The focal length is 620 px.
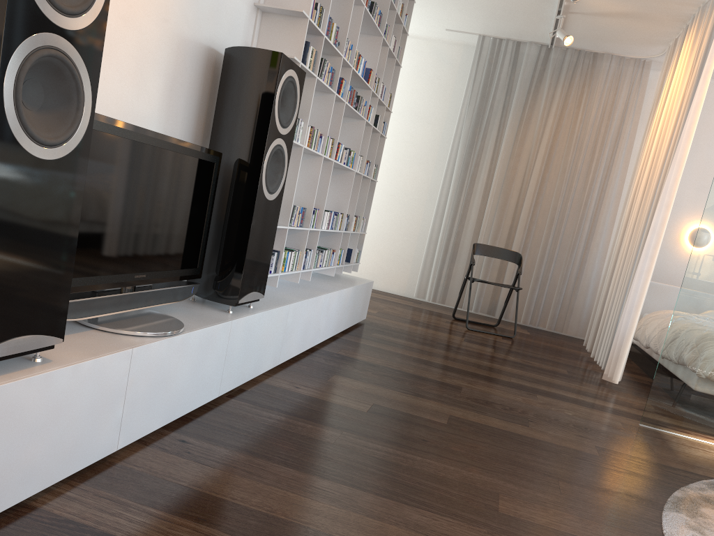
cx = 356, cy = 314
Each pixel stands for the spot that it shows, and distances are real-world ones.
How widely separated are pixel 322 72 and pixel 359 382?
1.54 metres

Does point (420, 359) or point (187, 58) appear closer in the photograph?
point (187, 58)

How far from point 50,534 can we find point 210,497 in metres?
0.41

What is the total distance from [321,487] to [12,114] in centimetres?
125

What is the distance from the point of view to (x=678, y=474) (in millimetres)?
2703

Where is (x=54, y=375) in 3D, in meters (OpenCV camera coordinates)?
(-0.70, 0.14, 1.42)

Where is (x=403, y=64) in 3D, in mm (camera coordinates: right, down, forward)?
(506, -2723, 6725)

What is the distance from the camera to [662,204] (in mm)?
4052

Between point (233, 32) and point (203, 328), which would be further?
point (233, 32)

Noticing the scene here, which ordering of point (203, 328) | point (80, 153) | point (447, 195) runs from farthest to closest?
point (447, 195), point (203, 328), point (80, 153)

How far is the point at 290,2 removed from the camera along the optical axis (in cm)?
268

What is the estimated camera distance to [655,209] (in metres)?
4.28

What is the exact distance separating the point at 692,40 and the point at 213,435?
4.45m

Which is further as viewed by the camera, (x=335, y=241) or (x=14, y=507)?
(x=335, y=241)

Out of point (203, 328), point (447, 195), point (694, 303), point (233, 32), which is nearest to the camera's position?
point (203, 328)

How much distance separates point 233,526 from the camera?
154 cm

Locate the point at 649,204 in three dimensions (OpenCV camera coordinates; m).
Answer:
(2.12, -0.79, 4.46)

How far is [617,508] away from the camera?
7.16ft

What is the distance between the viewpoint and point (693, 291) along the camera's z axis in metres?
3.30

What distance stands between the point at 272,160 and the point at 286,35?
0.63m

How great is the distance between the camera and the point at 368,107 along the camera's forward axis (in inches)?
155

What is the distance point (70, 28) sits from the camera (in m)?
1.25

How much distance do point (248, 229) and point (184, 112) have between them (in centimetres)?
50
